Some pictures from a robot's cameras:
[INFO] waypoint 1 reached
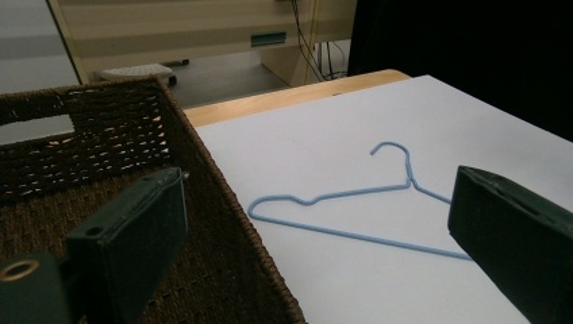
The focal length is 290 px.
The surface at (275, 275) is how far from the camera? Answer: 5.8in.
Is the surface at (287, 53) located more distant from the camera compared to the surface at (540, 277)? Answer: Yes.
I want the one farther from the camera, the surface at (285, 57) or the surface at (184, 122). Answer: The surface at (285, 57).
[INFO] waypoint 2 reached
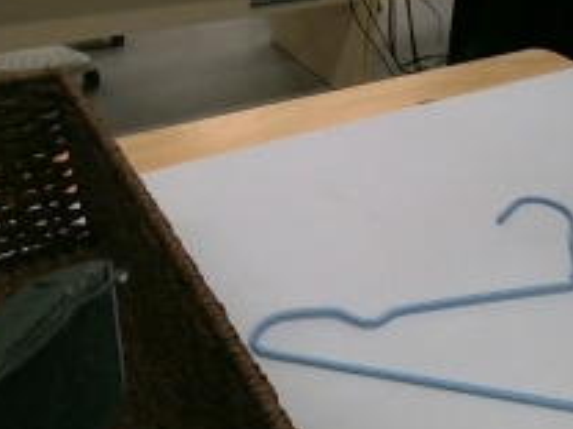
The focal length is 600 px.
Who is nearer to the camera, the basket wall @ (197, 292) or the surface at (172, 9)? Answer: The basket wall @ (197, 292).
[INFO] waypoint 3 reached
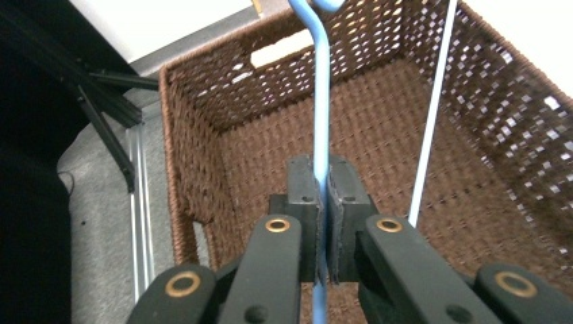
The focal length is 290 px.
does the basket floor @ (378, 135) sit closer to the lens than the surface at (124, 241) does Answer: Yes.
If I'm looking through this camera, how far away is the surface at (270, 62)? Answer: 12.3in.
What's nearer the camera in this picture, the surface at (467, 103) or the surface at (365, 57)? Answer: The surface at (467, 103).
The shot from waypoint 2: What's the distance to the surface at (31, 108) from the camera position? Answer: 13.3in.
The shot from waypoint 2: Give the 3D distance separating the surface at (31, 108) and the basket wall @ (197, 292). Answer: 7.7in.
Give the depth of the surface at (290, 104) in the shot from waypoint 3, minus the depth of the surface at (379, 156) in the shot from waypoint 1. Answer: -2.9in.
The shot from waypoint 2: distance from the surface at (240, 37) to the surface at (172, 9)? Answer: 31.1in.
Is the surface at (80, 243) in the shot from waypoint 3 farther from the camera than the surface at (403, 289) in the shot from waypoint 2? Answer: Yes.
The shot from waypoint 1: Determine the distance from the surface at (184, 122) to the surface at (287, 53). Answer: 69.9in.
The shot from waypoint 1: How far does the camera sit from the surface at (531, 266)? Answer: 2.6in.
